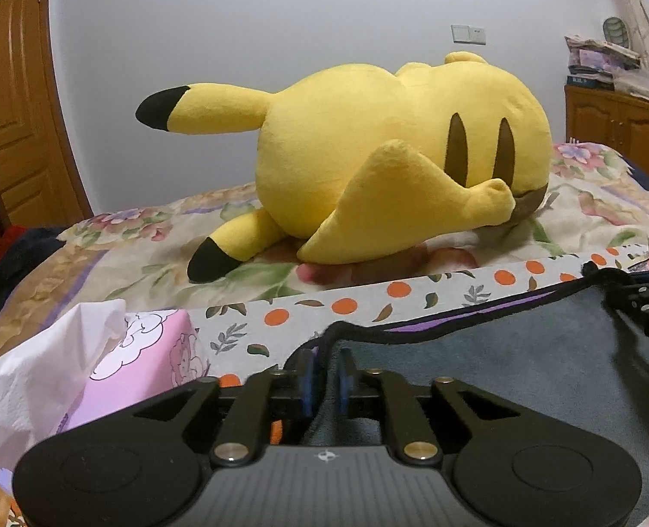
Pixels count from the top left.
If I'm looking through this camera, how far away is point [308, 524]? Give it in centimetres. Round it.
4 cm.

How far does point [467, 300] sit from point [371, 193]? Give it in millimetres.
117 mm.

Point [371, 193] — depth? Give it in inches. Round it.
10 in.

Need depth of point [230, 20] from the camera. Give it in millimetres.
1027 mm.

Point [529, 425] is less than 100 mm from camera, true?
Yes.

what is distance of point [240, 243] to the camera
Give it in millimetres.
386 mm.

